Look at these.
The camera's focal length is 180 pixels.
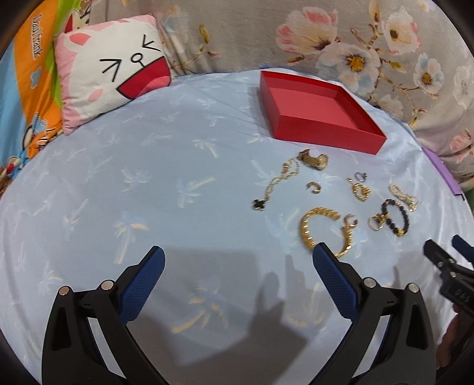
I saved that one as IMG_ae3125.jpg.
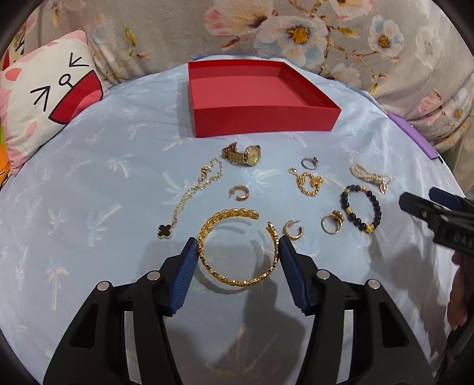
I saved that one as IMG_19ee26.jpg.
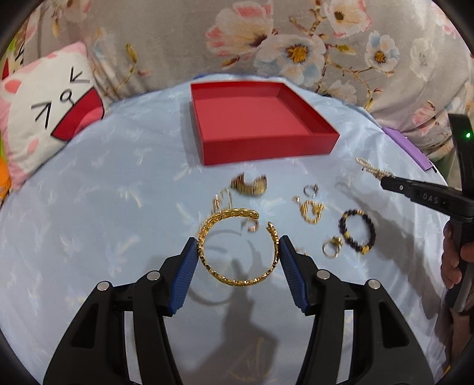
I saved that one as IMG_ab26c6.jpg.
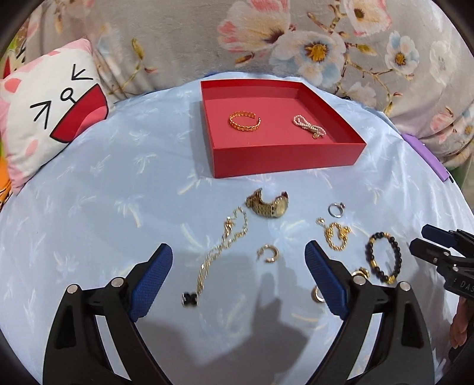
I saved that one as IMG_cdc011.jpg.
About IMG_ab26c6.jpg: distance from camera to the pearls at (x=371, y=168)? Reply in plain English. In camera coordinates, the pearls at (x=371, y=168) have a depth of 21.3 cm.
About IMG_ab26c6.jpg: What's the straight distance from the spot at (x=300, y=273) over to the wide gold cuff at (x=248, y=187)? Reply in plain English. The spot at (x=300, y=273) and the wide gold cuff at (x=248, y=187) sit about 15.4 cm from each other.
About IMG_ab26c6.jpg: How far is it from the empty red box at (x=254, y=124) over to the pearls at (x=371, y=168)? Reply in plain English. The distance from the empty red box at (x=254, y=124) to the pearls at (x=371, y=168) is 23.2 cm.
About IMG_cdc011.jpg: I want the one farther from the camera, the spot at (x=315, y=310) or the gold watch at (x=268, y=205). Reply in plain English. Measured from the camera, the farther of the spot at (x=315, y=310) and the gold watch at (x=268, y=205) is the gold watch at (x=268, y=205).
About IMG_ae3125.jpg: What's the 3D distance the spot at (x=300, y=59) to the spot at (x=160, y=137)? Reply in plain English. The real-world distance between the spot at (x=300, y=59) and the spot at (x=160, y=137) is approximately 47.5 cm.
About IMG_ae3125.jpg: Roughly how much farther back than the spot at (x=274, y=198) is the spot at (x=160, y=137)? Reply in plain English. Along the optical axis, the spot at (x=160, y=137) lies beyond the spot at (x=274, y=198) by 6.8 cm.
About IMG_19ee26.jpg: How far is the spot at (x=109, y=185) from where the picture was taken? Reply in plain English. The camera is separated from the spot at (x=109, y=185) by 17.3 cm.
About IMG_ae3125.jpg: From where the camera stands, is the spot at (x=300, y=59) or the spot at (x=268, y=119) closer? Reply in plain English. For the spot at (x=300, y=59) versus the spot at (x=268, y=119), closer to the camera is the spot at (x=268, y=119).
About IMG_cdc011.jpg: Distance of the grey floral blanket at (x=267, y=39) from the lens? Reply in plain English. The estimated depth of the grey floral blanket at (x=267, y=39) from the camera is 32.9 cm.
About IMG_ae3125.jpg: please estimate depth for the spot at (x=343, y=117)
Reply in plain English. The spot at (x=343, y=117) has a depth from the camera of 36.9 cm.
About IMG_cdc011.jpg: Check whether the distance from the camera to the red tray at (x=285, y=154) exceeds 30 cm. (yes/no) no
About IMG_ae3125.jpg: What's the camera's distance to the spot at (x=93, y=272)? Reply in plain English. Measured from the camera, the spot at (x=93, y=272) is 11.6 cm away.
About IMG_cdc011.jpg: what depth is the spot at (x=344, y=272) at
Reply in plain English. The distance between the camera and the spot at (x=344, y=272) comes out to 7.1 cm.
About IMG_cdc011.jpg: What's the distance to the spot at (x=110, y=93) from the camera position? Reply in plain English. Along the camera's viewing axis, the spot at (x=110, y=93) is 41.3 cm out.
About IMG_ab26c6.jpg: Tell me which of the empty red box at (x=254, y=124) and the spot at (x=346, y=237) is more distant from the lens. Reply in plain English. Depth comparison of the empty red box at (x=254, y=124) and the spot at (x=346, y=237): the farther is the empty red box at (x=254, y=124).
